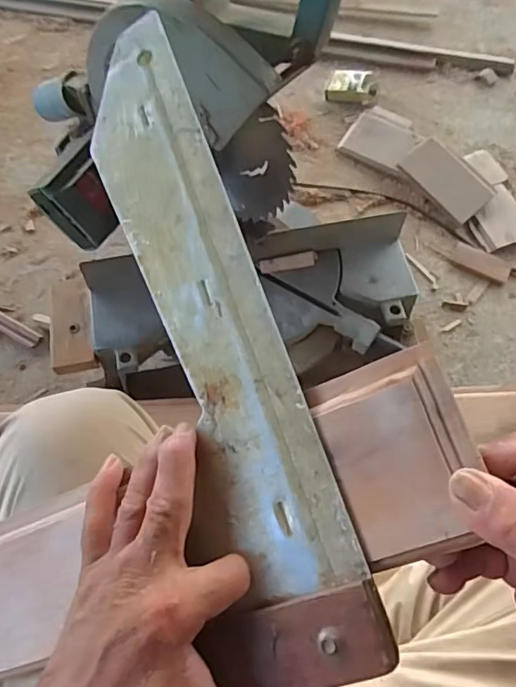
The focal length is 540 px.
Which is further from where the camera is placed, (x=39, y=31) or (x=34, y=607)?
(x=39, y=31)

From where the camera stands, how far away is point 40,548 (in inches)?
13.96

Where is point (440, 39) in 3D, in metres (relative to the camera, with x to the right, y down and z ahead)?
(0.380, -0.635, 1.160)

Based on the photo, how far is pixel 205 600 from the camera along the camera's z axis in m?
0.270

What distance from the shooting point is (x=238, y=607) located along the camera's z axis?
0.940 ft

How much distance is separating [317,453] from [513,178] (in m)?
0.885

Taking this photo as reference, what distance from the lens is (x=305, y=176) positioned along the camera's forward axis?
96.4 cm

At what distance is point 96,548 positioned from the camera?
310 mm

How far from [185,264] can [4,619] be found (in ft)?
0.879

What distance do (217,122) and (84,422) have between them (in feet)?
1.071

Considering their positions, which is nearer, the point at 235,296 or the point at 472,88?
the point at 235,296

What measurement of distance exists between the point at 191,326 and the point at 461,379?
590mm

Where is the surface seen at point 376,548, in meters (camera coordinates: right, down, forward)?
(0.060, 0.104, 0.274)

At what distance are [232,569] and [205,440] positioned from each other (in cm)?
7.3

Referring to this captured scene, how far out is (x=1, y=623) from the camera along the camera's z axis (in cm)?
36.1

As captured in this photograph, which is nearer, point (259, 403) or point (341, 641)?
point (341, 641)

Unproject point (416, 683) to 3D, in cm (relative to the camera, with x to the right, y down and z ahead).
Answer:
(11.3, 24.3, 38.4)

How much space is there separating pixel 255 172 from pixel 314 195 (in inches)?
15.04

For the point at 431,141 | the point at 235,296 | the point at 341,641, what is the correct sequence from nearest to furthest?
the point at 341,641, the point at 235,296, the point at 431,141

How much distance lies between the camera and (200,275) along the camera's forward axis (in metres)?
0.336

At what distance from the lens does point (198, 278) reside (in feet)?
1.103

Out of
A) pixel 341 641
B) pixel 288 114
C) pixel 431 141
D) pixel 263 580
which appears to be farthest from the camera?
pixel 288 114

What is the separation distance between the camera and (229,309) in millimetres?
325
